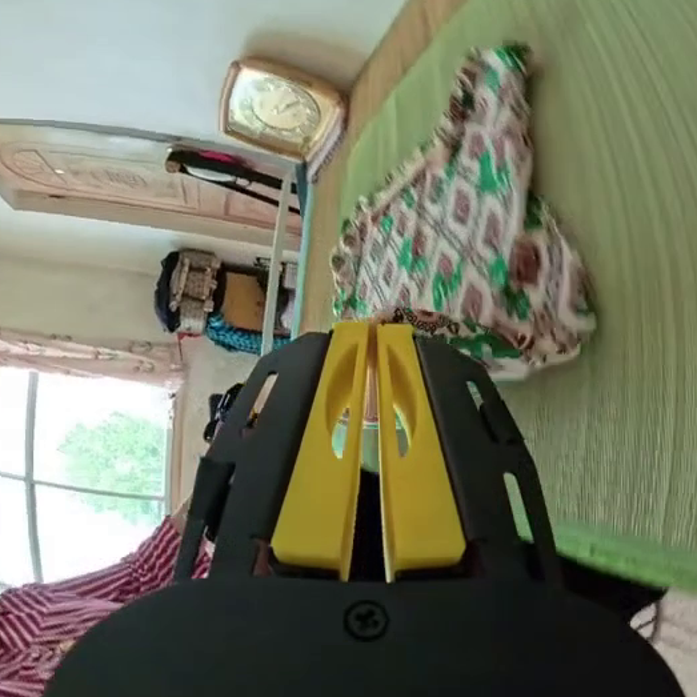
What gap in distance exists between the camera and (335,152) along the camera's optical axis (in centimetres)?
117.1

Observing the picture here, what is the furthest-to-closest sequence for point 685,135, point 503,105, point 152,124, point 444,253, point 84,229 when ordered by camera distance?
point 84,229 > point 152,124 > point 444,253 > point 503,105 > point 685,135

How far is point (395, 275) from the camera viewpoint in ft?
2.306

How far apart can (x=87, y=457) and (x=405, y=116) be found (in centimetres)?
377.5

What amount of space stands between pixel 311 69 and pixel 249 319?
2.047 metres

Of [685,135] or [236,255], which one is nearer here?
[685,135]

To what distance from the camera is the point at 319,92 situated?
1.004 metres

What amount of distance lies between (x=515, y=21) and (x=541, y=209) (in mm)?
330

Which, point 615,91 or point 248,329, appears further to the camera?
point 248,329

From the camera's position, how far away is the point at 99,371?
112.54 inches

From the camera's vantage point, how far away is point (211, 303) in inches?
99.89

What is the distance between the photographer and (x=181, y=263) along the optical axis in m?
2.451

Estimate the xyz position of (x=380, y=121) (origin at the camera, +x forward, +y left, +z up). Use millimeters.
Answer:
(839, -73, 561)

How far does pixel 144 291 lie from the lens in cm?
306.0

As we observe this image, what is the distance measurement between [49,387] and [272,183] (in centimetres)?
298.7

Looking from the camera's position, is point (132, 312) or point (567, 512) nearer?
point (567, 512)

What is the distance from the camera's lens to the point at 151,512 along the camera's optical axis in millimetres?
3216

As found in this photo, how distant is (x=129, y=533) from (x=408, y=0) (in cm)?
426.7

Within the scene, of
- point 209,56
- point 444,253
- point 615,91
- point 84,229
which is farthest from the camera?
point 84,229

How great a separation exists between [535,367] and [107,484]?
389.2 cm

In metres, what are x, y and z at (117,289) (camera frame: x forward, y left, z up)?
(2.973, 2.030, 0.495)

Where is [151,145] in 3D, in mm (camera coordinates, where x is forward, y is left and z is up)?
(1383, 868, 862)

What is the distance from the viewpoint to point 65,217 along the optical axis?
2020 millimetres
